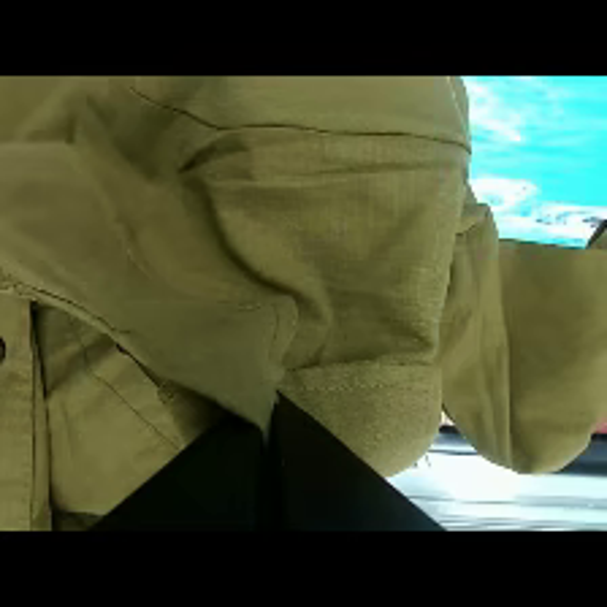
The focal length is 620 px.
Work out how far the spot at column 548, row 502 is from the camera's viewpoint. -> Maybe 14.6 in.
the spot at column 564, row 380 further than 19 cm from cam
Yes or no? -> yes
